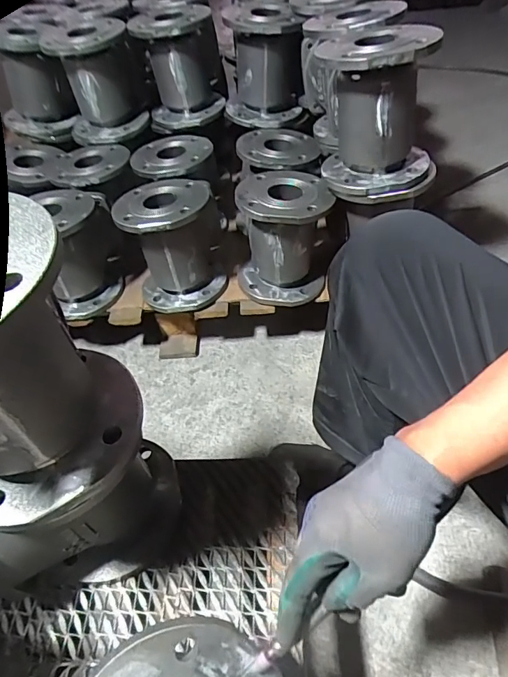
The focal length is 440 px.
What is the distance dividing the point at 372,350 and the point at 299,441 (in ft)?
1.408

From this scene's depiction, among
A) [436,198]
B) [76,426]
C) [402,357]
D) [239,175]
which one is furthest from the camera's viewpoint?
[436,198]

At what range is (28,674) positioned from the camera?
1.527ft

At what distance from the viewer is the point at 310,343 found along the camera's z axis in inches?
39.51

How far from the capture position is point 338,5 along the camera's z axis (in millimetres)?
785

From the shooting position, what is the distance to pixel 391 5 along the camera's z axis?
2.380 ft

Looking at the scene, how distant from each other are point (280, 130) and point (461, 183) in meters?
0.737

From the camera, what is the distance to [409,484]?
31.5 centimetres

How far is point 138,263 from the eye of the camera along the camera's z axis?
3.423ft

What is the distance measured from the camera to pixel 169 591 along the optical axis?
507 mm

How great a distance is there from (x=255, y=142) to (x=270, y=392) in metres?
0.521

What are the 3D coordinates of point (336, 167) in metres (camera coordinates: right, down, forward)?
(0.145, -0.300, 0.775)

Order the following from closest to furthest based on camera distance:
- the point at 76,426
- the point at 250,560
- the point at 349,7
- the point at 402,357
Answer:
1. the point at 76,426
2. the point at 402,357
3. the point at 250,560
4. the point at 349,7

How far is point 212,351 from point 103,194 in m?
0.399

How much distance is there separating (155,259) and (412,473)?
0.671 metres

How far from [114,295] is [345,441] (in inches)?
22.53

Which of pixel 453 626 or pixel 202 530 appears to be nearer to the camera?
pixel 202 530

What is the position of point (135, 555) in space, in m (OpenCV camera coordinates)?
(-0.142, 0.258, 0.528)

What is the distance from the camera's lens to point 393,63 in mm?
596

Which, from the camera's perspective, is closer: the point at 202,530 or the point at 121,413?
the point at 121,413

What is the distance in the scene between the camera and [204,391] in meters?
0.937

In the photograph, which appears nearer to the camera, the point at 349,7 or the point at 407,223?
the point at 407,223

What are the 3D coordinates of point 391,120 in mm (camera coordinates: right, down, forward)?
(210, -334, 679)
